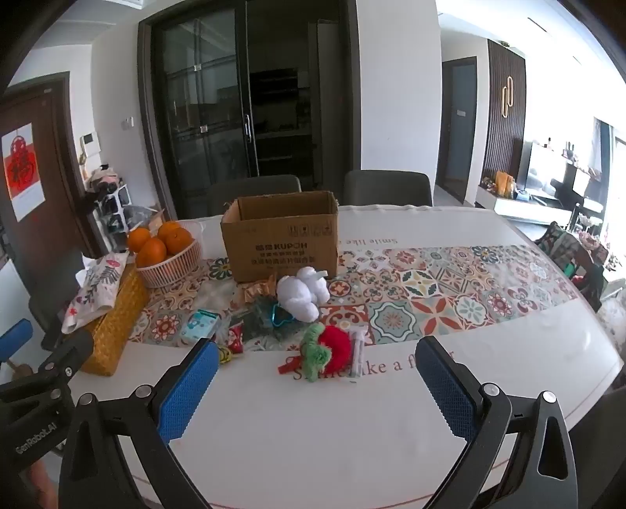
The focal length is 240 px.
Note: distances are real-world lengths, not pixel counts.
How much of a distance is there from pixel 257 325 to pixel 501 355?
462 mm

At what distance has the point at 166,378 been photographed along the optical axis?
0.07m

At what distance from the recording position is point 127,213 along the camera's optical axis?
146.4cm

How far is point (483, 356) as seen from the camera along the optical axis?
1.110ft

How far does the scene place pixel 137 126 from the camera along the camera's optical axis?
1.20 meters

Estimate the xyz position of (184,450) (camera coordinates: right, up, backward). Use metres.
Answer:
(-0.192, -0.262, -0.237)

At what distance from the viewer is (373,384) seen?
1.084ft

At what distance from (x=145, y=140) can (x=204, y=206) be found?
76.9 centimetres

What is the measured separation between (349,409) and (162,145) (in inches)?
79.91

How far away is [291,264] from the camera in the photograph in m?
0.50

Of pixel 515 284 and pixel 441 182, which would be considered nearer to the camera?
pixel 515 284

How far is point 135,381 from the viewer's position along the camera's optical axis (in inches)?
12.45

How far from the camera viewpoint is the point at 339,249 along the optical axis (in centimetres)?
62.5

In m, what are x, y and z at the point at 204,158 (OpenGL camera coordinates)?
(-0.848, 0.838, -1.537)

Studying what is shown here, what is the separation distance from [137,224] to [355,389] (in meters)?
1.93

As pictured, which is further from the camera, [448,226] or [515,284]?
[448,226]

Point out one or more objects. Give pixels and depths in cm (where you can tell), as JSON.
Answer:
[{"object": "floral cloth", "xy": [98, 286]}, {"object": "patterned runner", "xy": [449, 289], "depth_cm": 48.1}, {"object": "open cardboard box", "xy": [282, 237], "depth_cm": 46.0}, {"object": "white plush toy", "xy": [303, 292], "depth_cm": 40.4}, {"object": "blue tissue pack", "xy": [199, 325], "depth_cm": 39.9}]

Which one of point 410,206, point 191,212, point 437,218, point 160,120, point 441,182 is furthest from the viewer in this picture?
point 441,182
